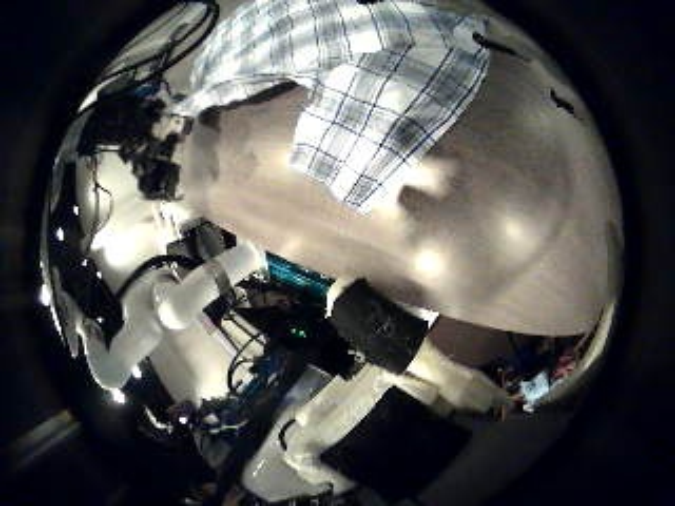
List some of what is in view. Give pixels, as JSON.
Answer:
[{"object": "counter", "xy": [507, 232]}, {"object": "shirt", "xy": [370, 85]}]

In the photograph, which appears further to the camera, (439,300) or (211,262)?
(211,262)

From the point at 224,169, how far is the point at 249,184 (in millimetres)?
85

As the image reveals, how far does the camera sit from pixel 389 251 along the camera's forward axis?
18.6cm

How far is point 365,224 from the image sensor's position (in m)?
0.184

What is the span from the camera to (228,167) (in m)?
0.245

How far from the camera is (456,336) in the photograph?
104.0cm

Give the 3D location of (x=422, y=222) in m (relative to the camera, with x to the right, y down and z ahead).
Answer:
(0.096, -0.028, 0.152)

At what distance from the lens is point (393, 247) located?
18.1cm

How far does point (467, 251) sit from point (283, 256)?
273 mm

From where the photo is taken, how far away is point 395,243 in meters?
0.177

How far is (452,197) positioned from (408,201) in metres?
0.045

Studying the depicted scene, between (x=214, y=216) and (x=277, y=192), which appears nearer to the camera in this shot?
(x=277, y=192)

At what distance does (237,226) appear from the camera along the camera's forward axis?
31.1 cm

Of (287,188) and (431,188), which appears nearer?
(431,188)

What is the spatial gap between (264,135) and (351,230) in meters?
0.182

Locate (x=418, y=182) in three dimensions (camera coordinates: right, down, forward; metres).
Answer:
(0.085, -0.065, 0.137)

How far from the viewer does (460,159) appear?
0.351ft
